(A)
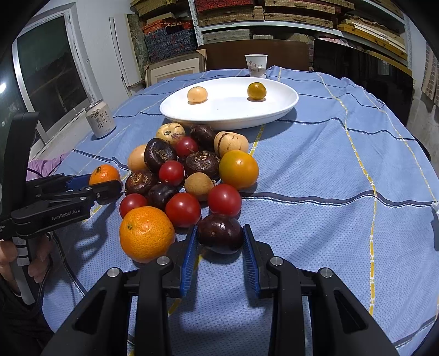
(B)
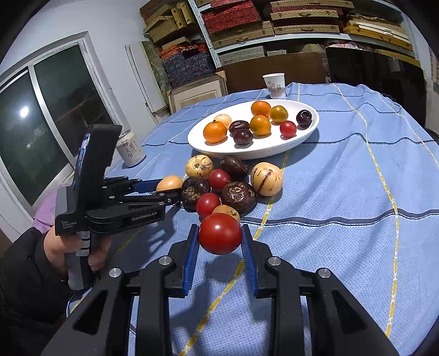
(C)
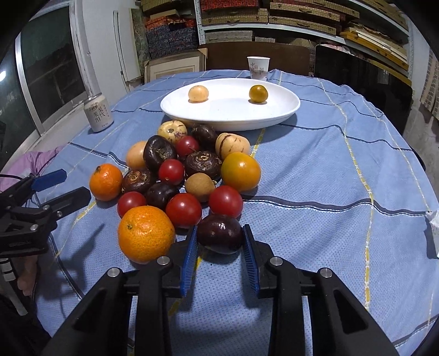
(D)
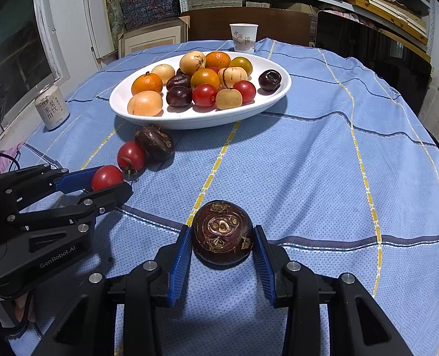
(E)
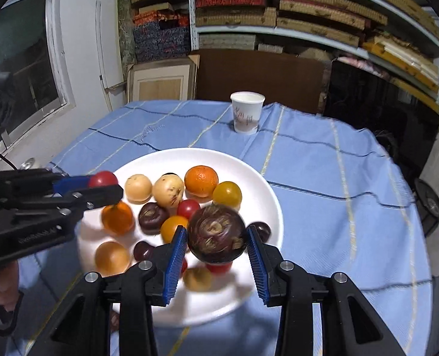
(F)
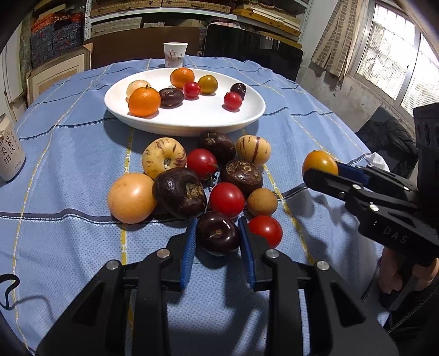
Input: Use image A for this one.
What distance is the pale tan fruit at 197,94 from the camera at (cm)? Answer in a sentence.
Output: Its depth is about 31 centimeters.
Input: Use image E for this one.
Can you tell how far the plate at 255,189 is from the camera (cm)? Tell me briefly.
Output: About 25 centimeters.
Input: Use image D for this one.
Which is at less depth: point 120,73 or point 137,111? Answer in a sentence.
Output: Point 137,111 is the nearer one.
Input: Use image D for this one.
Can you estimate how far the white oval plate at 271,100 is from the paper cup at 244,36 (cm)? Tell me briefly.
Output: Approximately 34 centimeters.
